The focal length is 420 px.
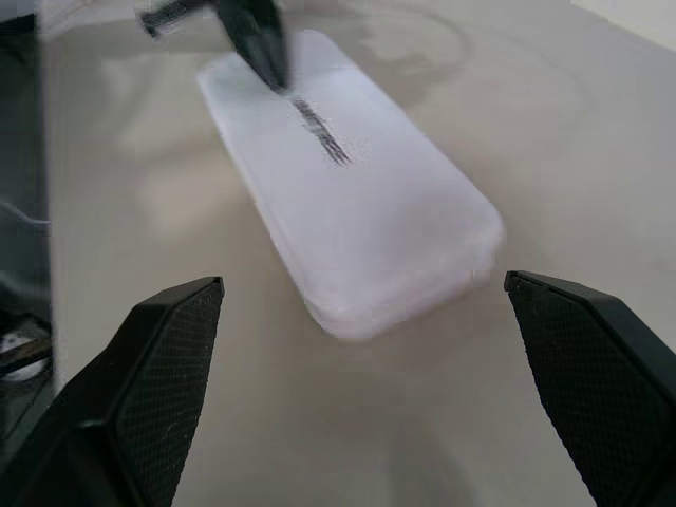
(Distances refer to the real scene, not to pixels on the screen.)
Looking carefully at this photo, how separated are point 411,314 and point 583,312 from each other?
0.331ft

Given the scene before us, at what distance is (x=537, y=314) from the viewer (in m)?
0.09

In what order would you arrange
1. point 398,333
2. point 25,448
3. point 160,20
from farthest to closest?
point 160,20, point 398,333, point 25,448

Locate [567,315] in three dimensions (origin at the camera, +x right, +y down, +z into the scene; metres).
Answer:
(0.044, 0.012, 0.076)

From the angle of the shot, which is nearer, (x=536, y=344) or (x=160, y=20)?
(x=536, y=344)

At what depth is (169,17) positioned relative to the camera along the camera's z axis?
24.1 centimetres

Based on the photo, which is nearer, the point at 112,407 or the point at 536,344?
the point at 112,407

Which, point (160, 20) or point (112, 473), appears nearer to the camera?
point (112, 473)

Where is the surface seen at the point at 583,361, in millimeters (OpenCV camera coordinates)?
(43, 19, 71)

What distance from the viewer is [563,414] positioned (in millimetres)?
76

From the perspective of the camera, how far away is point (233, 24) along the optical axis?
22.6 cm

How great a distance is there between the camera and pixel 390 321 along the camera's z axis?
0.555 ft

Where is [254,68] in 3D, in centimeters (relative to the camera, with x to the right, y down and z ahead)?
(-4.4, -10.4, 23.3)

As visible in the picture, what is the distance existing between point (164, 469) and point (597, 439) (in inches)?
2.76

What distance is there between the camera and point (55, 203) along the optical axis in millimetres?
247

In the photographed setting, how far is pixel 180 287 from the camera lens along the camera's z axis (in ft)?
0.29

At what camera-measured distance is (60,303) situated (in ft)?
0.67

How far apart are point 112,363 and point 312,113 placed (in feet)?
0.61

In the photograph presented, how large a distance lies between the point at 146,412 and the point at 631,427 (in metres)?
0.07

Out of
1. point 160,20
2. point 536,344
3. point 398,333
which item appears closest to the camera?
point 536,344

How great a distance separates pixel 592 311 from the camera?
71mm
